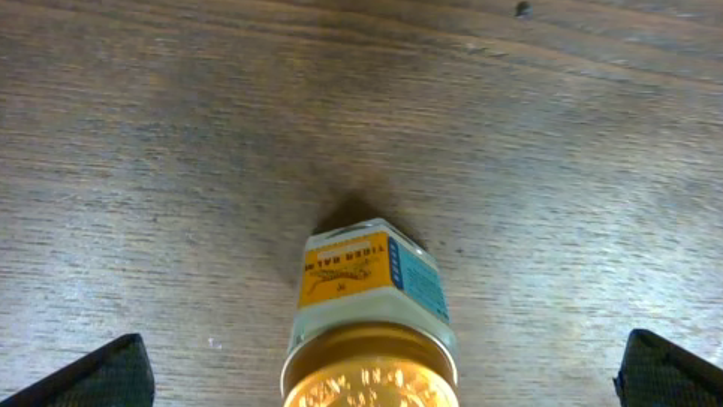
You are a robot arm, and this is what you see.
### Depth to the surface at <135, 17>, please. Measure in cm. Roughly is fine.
11

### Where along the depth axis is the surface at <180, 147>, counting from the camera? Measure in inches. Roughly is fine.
5

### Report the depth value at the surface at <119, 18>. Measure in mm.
114

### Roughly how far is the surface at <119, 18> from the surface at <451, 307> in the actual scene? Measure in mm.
124

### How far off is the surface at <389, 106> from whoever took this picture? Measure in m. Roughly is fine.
0.12

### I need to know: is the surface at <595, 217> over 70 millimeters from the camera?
Yes.

